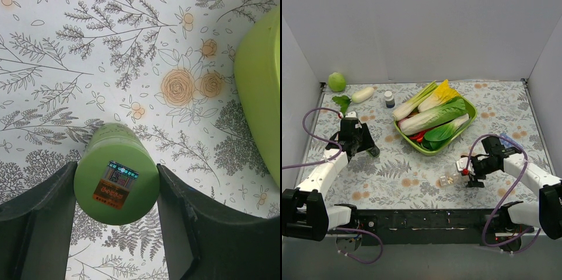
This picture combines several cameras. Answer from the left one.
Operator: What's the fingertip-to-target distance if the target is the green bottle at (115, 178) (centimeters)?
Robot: 2.0 centimeters.
